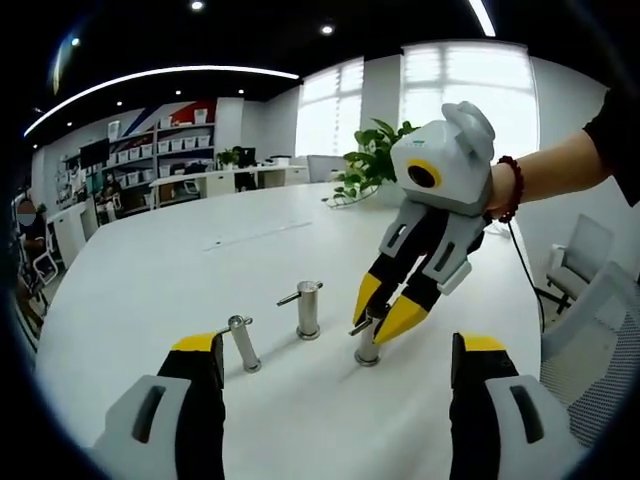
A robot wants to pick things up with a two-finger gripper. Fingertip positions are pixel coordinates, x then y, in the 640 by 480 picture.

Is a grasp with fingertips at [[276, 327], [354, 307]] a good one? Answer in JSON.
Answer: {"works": false, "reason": "blocked"}

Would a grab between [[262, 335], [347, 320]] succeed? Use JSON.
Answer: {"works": false, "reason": "slips"}

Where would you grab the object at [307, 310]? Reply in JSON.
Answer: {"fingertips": [[290, 306], [324, 317]]}

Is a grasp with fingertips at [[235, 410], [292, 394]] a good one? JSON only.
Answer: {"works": false, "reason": "misses"}

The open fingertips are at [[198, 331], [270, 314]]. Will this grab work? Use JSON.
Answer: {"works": false, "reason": "misses"}

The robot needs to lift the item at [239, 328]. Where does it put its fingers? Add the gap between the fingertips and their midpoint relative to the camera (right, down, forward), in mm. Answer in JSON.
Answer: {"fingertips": [[238, 364], [250, 330]], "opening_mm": 39, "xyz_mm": [-75, 88, 152]}

